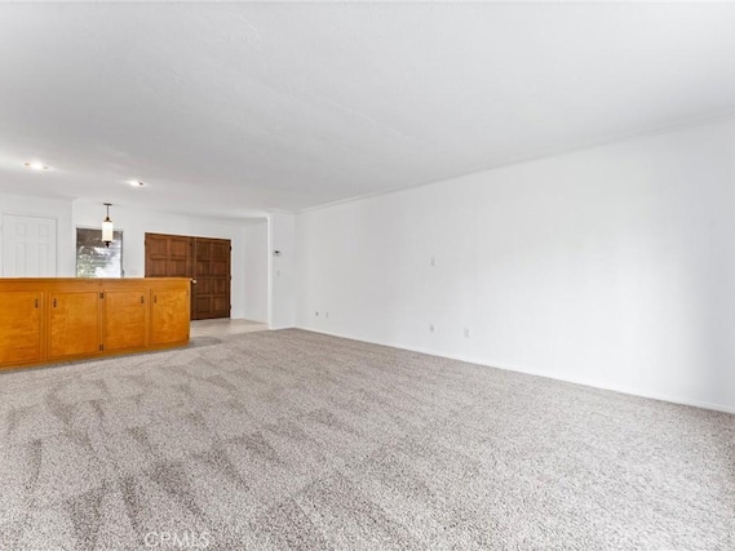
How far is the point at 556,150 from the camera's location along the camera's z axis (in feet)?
12.7

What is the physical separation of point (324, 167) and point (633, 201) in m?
3.32

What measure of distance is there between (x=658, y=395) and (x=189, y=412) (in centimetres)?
409

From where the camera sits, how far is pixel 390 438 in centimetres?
249

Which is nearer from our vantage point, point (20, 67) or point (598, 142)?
point (20, 67)

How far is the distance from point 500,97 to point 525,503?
8.74 ft

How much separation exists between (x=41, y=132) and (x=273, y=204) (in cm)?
364

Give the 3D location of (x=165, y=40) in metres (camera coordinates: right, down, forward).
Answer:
(-1.15, -1.34, 2.08)

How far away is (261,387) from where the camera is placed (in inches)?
140

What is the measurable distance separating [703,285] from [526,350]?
173 cm

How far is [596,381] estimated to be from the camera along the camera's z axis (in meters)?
3.68

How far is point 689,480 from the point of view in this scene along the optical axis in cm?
199

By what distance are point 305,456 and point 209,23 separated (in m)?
2.50

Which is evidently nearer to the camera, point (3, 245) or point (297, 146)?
point (297, 146)

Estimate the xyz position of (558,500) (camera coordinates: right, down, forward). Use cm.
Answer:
(96, 113, 182)

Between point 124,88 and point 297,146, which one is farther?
point 297,146

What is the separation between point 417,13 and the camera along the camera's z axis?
1860 mm

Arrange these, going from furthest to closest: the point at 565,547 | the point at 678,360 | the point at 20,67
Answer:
the point at 678,360 > the point at 20,67 > the point at 565,547

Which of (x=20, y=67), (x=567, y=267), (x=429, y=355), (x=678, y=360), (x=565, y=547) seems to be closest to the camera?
(x=565, y=547)

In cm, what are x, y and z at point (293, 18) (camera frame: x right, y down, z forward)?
(-38, -134, 190)

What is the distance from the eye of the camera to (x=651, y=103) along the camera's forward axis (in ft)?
9.32

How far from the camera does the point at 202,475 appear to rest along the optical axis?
200 cm

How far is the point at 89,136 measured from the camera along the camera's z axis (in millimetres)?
3500
